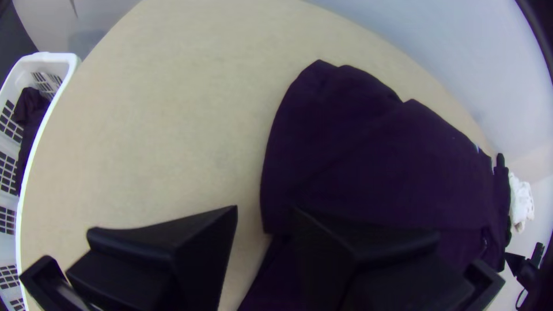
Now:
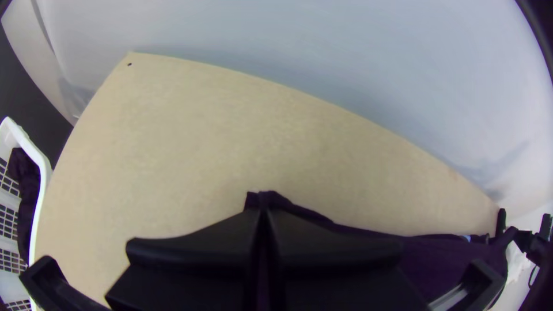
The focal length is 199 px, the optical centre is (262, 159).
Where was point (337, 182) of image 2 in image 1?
[352, 53]
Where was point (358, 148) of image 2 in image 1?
[363, 41]
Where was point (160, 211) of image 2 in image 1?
[211, 51]
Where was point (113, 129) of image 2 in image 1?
[163, 14]
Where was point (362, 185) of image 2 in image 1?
[371, 61]
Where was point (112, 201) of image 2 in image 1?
[160, 51]
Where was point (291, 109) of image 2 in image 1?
[309, 11]
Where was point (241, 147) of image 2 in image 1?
[276, 22]
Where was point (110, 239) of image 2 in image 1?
[152, 78]
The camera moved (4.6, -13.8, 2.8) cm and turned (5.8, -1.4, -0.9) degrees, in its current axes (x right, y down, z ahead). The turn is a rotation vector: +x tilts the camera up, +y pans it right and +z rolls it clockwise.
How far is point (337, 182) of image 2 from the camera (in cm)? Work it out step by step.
Match in image 1: (352, 53)
Lens distortion: too large to triangulate
Estimated depth ≈ 19.6 cm
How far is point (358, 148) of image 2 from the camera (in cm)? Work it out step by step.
Match in image 1: (363, 41)
Lens distortion: too large to triangulate
Estimated depth ≈ 21.6 cm
